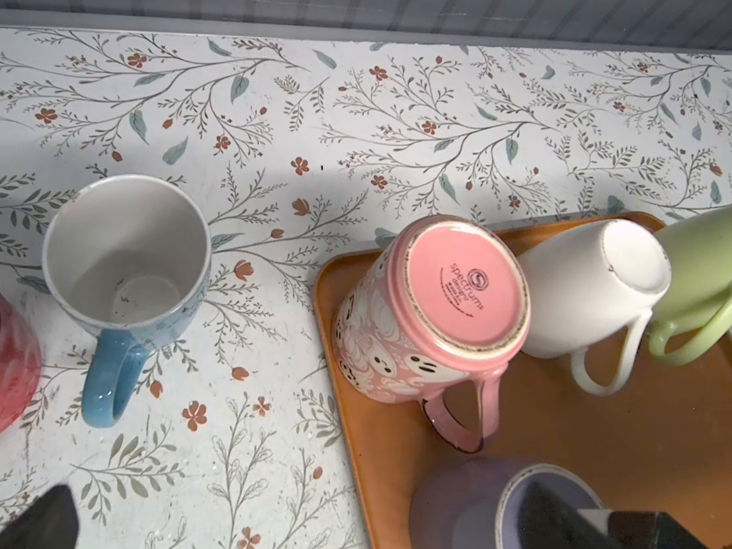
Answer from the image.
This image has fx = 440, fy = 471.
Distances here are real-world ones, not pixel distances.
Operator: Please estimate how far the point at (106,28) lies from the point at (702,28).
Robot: 752 mm
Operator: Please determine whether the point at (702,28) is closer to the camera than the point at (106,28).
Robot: no
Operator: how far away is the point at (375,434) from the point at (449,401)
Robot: 64 mm
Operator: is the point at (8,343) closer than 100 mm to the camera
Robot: no
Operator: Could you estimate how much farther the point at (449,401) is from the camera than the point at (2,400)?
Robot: 140 mm
